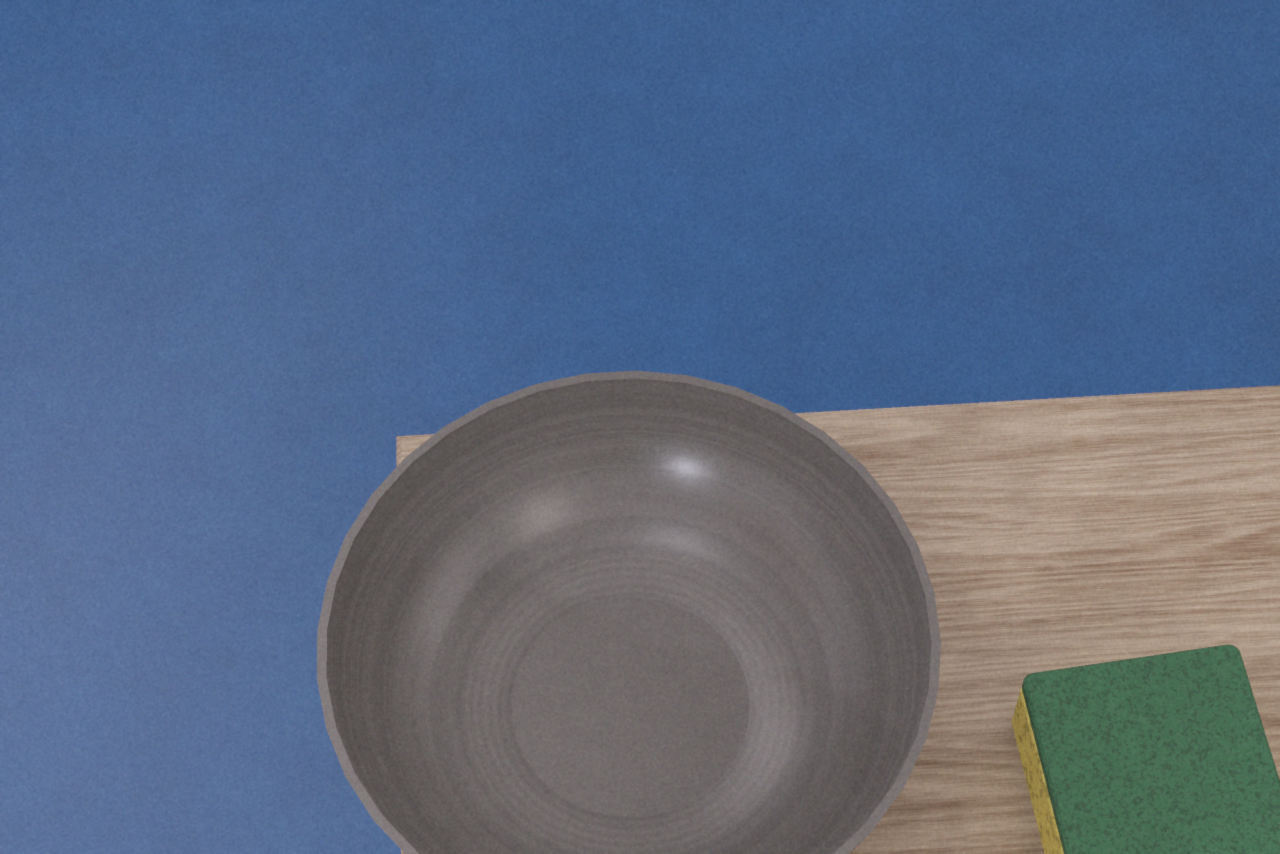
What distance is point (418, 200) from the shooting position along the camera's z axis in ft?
5.939

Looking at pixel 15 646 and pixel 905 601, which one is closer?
pixel 905 601

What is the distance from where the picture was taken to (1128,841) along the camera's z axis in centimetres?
74.1

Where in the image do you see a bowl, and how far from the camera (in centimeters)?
(628, 630), 81.2 centimeters

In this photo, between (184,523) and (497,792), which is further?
(184,523)

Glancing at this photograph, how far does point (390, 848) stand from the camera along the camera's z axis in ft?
5.091

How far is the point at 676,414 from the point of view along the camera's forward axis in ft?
2.662

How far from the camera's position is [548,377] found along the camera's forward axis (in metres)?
1.730

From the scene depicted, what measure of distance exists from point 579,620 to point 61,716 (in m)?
0.875

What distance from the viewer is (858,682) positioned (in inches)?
30.90

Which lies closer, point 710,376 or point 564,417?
point 564,417

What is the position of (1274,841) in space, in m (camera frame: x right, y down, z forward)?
(0.194, 0.127, 0.741)

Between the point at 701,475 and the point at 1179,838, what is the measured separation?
0.197 meters

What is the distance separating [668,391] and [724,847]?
15.1 cm

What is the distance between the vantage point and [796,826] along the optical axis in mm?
763

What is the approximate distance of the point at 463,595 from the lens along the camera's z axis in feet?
2.655

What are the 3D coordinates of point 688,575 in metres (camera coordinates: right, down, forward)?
(0.016, 0.050, 0.821)

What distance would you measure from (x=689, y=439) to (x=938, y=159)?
1.050m
